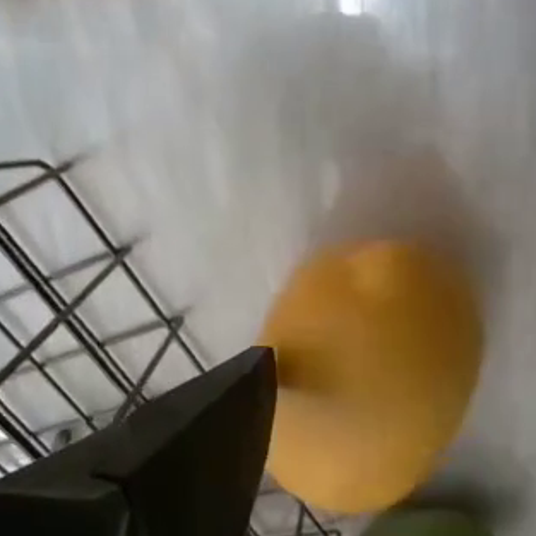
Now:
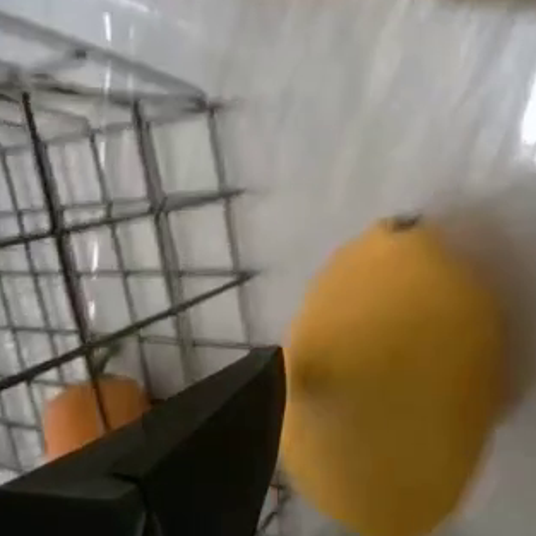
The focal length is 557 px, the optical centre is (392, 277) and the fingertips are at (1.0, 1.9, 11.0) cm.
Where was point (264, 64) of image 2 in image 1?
[86, 108]
